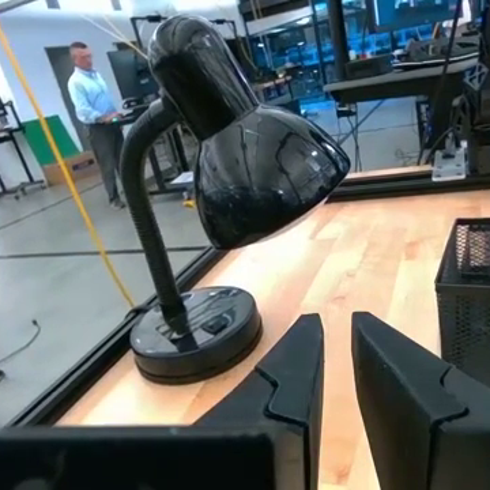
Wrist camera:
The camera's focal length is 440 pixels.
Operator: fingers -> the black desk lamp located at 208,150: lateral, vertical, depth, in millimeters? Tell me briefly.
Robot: Shift 70 mm to the left, 14 mm up and 229 mm forward.
